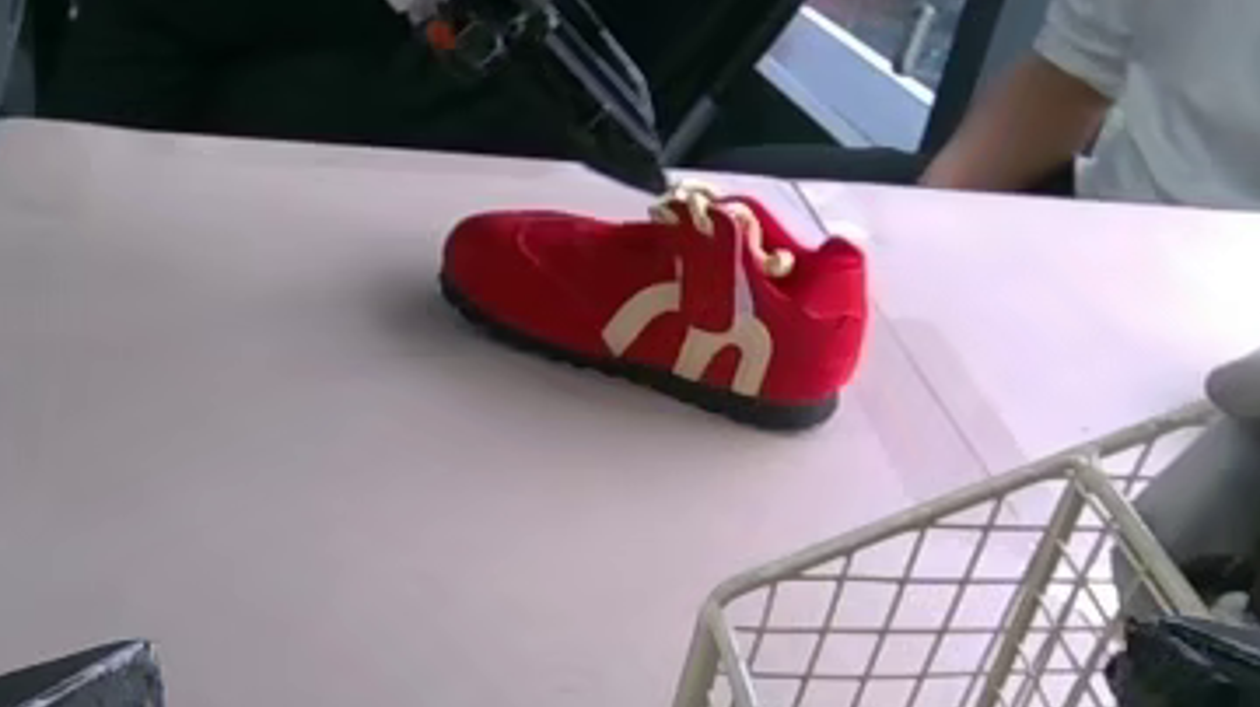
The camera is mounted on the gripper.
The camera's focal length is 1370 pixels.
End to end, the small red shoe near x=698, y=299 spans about one hundred fifty millimetres.
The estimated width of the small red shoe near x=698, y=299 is seventy-one millimetres.
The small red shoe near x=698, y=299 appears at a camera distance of four hundred eighty-eight millimetres.
